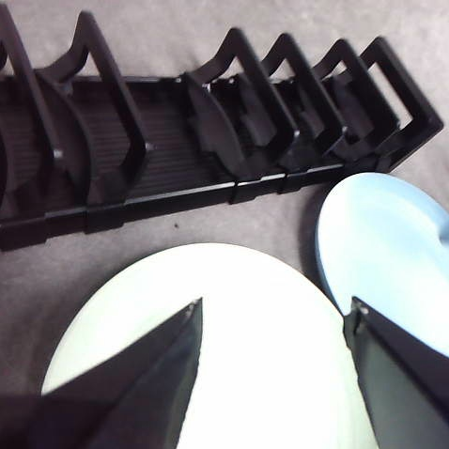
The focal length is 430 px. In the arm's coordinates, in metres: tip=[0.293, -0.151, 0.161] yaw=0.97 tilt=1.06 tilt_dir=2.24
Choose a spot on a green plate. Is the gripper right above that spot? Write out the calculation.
Green plate: at (251, 320)
Going straight down, the gripper lands at: (153, 415)
Error right in the image ≈ 0.055 m
Error up in the image ≈ 0.066 m
Image right, in the arm's axes = (cos(yaw), sin(yaw)) = (cos(0.97), sin(0.97)) = (0.565, 0.825)
Image up, in the arm's axes = (-sin(yaw), cos(yaw)) = (-0.825, 0.565)
Move = error right × image right + error up × image up = 0.055 × (0.565, 0.825) + 0.066 × (-0.825, 0.565) = (-0.023, 0.083) m
New position = tip + move = (0.293, -0.151) + (-0.023, 0.083) = (0.270, -0.068) m
Distance to move = √((-0.023)² + 0.083²) = 0.086 m
Lined up (within 0.02 m)? 0.086 ≥ 0.02, so no
